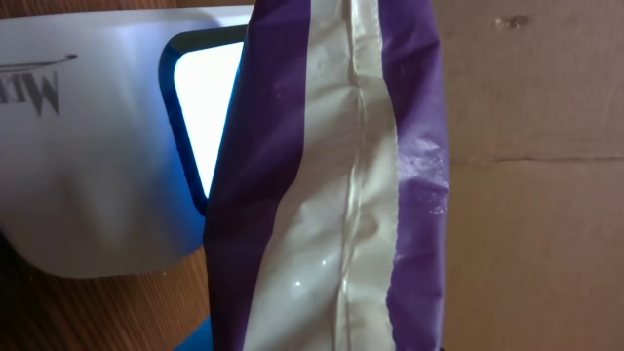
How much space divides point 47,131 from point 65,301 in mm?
85

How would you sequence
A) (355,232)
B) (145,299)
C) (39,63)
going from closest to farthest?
1. (355,232)
2. (39,63)
3. (145,299)

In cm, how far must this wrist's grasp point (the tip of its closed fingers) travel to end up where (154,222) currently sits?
6.2

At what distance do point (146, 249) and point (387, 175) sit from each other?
0.313 feet

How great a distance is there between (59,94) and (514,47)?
24.9cm

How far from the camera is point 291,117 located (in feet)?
0.234

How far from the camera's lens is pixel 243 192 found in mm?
71

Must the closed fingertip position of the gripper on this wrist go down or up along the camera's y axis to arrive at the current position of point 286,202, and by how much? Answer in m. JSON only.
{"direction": "up", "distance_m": 0.029}

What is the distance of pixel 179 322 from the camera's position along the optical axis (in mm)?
218

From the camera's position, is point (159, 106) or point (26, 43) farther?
point (159, 106)

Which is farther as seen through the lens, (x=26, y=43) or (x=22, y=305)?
(x=22, y=305)

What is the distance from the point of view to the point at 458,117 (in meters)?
0.234

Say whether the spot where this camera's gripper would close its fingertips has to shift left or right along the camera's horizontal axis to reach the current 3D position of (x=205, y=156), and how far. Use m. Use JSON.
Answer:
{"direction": "left", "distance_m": 0.040}

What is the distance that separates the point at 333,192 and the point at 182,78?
7.7 centimetres

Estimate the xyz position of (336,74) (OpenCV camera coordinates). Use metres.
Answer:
(0.006, -0.023, 0.072)

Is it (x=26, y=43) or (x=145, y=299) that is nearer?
(x=26, y=43)

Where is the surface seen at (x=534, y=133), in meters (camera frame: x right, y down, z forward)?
(0.166, -0.030, 0.230)

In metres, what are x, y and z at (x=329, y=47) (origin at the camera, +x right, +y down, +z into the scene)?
(0.005, -0.029, 0.073)

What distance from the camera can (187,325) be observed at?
226mm

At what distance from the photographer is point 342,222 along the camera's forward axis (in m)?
0.065

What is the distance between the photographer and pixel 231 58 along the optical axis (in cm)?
13.0

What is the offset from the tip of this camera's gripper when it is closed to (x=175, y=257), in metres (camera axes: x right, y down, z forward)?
(-0.052, -0.002, 0.027)

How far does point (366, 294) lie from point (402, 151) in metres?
0.031

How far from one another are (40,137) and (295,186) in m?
0.086

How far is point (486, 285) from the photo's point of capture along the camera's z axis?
28.7cm

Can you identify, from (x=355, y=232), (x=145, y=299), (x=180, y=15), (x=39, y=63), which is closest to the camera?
(x=355, y=232)

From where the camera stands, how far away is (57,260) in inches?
4.70
